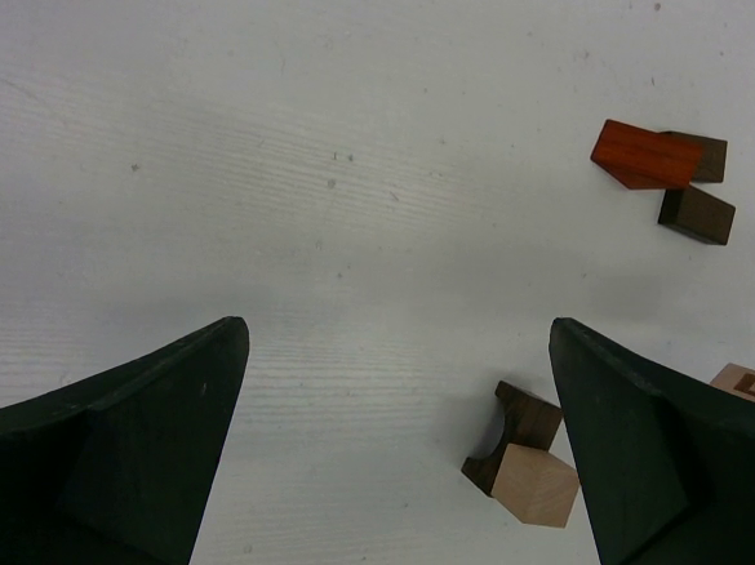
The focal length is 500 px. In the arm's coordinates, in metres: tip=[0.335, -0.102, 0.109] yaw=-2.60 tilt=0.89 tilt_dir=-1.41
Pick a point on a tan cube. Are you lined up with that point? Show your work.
Tan cube: pixel (536, 485)
Spot straight below the gripper: (308, 310)
Error right in the image: about 0.103 m
Error up in the image: about -0.088 m
Image right, in the arm's axes = (cos(yaw), sin(yaw)) = (cos(-2.60), sin(-2.60)) = (-0.857, -0.516)
Image up, in the arm's axes = (-sin(yaw), cos(yaw)) = (0.516, -0.857)
Move = error right * image right + error up * image up = 0.103 * (-0.857, -0.516) + (-0.088) * (0.516, -0.857) = (-0.134, 0.022) m
New position = tip + move = (0.335, -0.102) + (-0.134, 0.022) = (0.201, -0.080) m
Distance to move = sqrt((-0.134)^2 + 0.022^2) = 0.136 m
Lined up (within 0.02 m)? 0.136 >= 0.02, so no
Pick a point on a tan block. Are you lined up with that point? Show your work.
Tan block: pixel (749, 383)
Spot straight below the gripper: (308, 310)
Error right in the image: about 0.181 m
Error up in the image: about -0.031 m
Image right, in the arm's axes = (cos(yaw), sin(yaw)) = (cos(-2.60), sin(-2.60)) = (-0.857, -0.516)
Image up, in the arm's axes = (-sin(yaw), cos(yaw)) = (0.516, -0.857)
Move = error right * image right + error up * image up = 0.181 * (-0.857, -0.516) + (-0.031) * (0.516, -0.857) = (-0.171, -0.067) m
New position = tip + move = (0.335, -0.102) + (-0.171, -0.067) = (0.164, -0.169) m
Distance to move = sqrt((-0.171)^2 + (-0.067)^2) = 0.184 m
Lined up (within 0.02 m)? 0.184 >= 0.02, so no
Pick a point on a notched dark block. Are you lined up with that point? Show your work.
Notched dark block: pixel (519, 427)
Spot straight below the gripper: (308, 310)
Error right in the image: about 0.115 m
Error up in the image: about -0.070 m
Image right, in the arm's axes = (cos(yaw), sin(yaw)) = (cos(-2.60), sin(-2.60)) = (-0.857, -0.516)
Image up, in the arm's axes = (-sin(yaw), cos(yaw)) = (0.516, -0.857)
Move = error right * image right + error up * image up = 0.115 * (-0.857, -0.516) + (-0.070) * (0.516, -0.857) = (-0.135, 0.001) m
New position = tip + move = (0.335, -0.102) + (-0.135, 0.001) = (0.200, -0.101) m
Distance to move = sqrt((-0.135)^2 + 0.001^2) = 0.135 m
Lined up (within 0.02 m)? 0.135 >= 0.02, so no
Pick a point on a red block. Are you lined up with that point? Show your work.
Red block: pixel (644, 155)
Spot straight below the gripper: (308, 310)
Error right in the image: about 0.200 m
Error up in the image: about 0.090 m
Image right, in the arm's axes = (cos(yaw), sin(yaw)) = (cos(-2.60), sin(-2.60)) = (-0.857, -0.516)
Image up, in the arm's axes = (-sin(yaw), cos(yaw)) = (0.516, -0.857)
Move = error right * image right + error up * image up = 0.200 * (-0.857, -0.516) + 0.090 * (0.516, -0.857) = (-0.125, -0.180) m
New position = tip + move = (0.335, -0.102) + (-0.125, -0.180) = (0.210, -0.282) m
Distance to move = sqrt((-0.125)^2 + (-0.180)^2) = 0.219 m
Lined up (within 0.02 m)? 0.219 >= 0.02, so no
